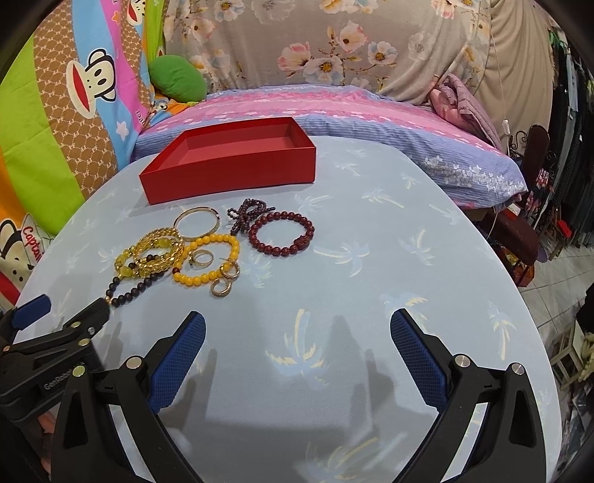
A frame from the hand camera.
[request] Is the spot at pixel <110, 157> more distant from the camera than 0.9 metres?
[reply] No
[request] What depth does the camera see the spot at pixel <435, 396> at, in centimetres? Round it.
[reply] 6 centimetres
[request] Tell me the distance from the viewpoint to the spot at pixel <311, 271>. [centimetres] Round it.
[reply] 19 centimetres
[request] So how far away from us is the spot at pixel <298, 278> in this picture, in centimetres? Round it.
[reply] 19 centimetres
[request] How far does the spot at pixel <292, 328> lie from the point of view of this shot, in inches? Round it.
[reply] 6 inches
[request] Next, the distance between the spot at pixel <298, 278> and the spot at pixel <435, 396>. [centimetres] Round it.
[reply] 14 centimetres
